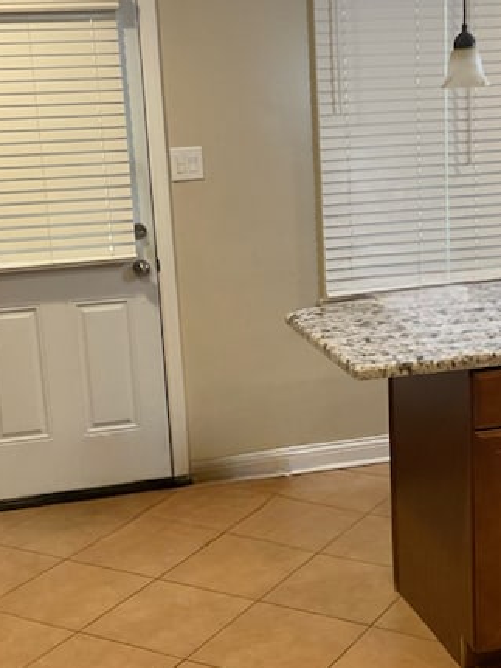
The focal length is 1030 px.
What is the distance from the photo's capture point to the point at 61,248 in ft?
13.0

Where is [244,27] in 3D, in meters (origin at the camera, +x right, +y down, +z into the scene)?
(-0.02, -1.18, 3.96)

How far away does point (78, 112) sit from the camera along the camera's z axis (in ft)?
12.7

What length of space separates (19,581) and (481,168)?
2455 mm

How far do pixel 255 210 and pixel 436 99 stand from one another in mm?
868

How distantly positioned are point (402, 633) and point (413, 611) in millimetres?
128

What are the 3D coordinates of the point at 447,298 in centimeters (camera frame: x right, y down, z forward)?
(60, -11, 311)

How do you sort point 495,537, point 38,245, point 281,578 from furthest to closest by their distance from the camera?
point 38,245, point 281,578, point 495,537

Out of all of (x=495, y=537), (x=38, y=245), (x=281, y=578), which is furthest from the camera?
(x=38, y=245)

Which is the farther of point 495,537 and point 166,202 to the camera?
point 166,202

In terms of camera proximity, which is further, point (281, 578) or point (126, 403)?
point (126, 403)

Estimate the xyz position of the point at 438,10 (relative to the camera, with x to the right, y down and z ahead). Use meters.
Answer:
(0.75, -1.29, 4.09)

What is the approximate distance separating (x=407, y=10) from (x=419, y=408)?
1.97m

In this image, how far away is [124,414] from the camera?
412 cm

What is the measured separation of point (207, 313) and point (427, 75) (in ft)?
4.28

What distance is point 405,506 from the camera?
2991mm

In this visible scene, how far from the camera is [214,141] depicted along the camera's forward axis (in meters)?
4.01

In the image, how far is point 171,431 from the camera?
4.17 metres

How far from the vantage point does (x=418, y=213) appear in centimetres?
423

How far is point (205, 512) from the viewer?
3.93m

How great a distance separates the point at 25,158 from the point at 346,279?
1346 millimetres

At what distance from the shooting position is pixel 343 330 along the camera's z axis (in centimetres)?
271
